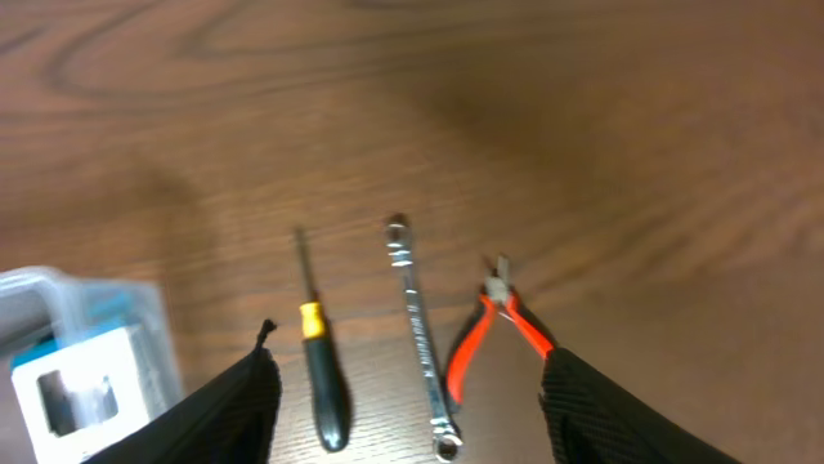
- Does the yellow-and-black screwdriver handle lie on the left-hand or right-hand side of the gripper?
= left
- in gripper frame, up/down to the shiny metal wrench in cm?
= down by 18.4
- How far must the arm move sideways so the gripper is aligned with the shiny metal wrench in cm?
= right by 2.6
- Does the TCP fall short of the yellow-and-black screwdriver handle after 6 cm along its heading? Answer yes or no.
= Yes
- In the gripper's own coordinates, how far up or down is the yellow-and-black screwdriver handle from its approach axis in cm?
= down by 14.6
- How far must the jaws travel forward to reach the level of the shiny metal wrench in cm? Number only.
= 13.0
